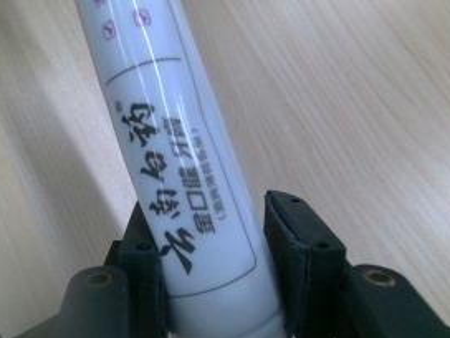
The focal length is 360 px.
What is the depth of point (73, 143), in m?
0.175
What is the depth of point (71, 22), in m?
0.197
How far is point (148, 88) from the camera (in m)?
0.074
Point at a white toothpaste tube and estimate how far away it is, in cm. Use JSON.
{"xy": [227, 320], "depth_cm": 7.7}
